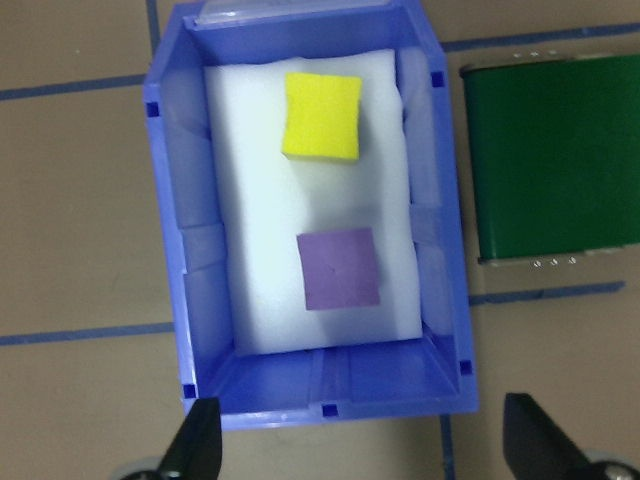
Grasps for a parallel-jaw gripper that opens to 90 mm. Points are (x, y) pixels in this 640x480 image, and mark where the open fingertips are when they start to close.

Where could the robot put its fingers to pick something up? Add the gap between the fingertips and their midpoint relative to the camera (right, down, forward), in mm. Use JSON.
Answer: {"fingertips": [[292, 271], [386, 260]], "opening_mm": 79, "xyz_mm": [13, 22, 387]}

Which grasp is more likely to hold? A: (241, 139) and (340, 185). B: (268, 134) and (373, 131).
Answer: B

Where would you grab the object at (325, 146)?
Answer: [[276, 121], [368, 126]]

